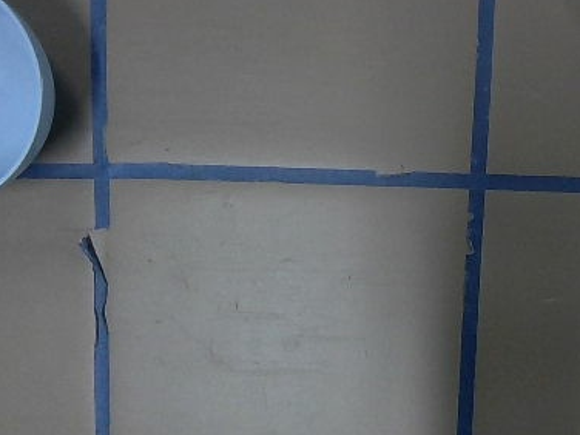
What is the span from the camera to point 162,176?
47.2cm

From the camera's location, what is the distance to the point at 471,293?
449 mm

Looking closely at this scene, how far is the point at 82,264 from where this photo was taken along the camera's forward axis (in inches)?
19.11

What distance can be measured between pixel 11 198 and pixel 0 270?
0.160 feet

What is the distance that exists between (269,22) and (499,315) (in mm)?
236

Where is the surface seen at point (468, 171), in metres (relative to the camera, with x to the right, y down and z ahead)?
(0.112, -0.029, 0.442)

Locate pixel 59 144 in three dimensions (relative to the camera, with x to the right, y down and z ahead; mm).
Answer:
(-147, -47, 480)

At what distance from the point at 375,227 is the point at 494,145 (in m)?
0.091

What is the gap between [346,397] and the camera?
0.468 metres

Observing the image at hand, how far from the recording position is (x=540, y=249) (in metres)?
0.440

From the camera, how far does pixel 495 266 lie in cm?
44.5

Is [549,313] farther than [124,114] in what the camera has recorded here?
No

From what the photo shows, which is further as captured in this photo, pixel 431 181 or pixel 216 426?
pixel 216 426

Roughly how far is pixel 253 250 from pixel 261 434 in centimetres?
12.3

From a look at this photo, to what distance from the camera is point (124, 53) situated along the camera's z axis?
1.534 ft

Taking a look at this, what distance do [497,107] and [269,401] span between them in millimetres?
242

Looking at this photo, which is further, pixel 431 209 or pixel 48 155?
pixel 48 155

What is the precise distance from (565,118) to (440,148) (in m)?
0.080

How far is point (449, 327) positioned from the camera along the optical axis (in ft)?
1.488

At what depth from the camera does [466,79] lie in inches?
17.20

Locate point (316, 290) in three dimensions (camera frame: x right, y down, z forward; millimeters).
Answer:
(18, 48, 464)
